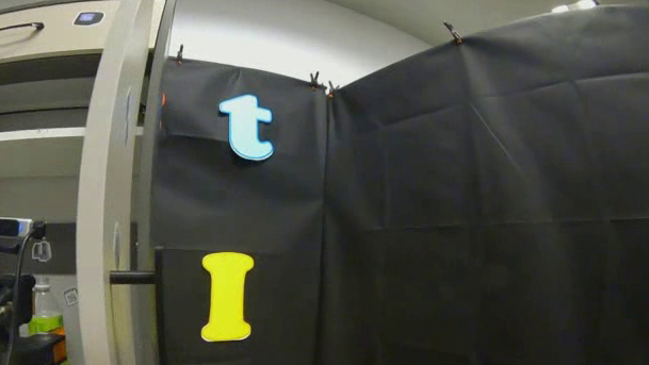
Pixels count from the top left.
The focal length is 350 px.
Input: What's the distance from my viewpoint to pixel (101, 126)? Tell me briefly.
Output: Along the camera's viewing axis, pixel (101, 126) is 16.6cm out.
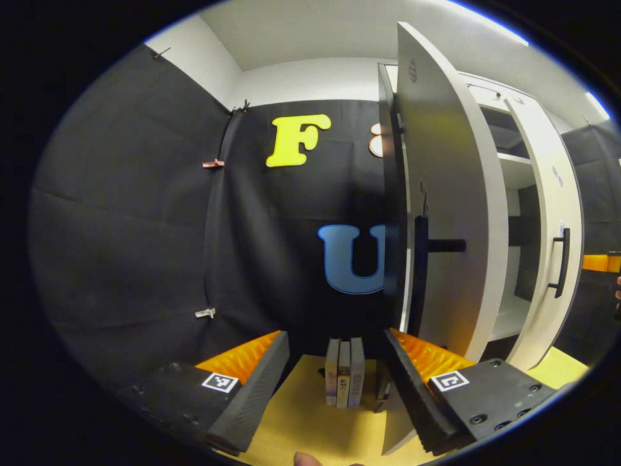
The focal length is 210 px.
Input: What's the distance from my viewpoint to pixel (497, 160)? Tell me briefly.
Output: Along the camera's viewing axis, pixel (497, 160) is 8.0cm out.
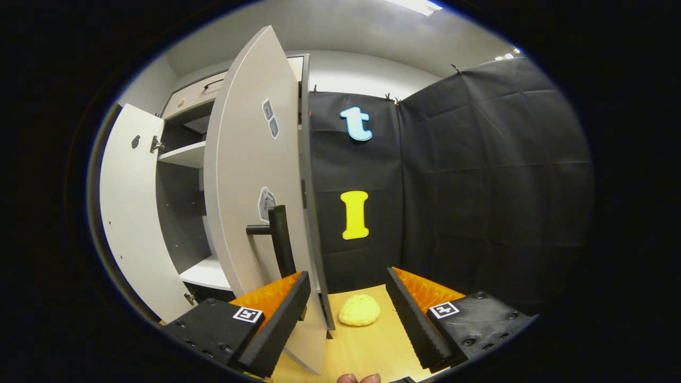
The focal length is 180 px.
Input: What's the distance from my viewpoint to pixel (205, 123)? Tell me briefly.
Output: Along the camera's viewing axis, pixel (205, 123) is 44.5cm out.
